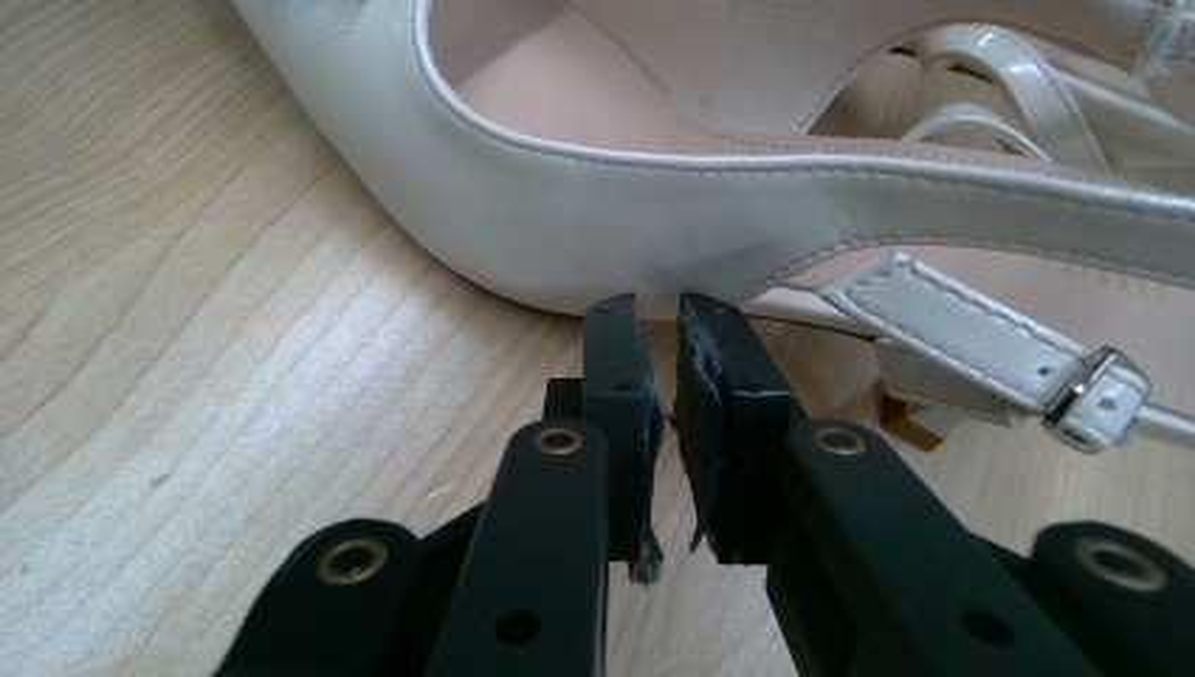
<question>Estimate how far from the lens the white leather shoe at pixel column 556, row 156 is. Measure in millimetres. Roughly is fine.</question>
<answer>96 mm</answer>
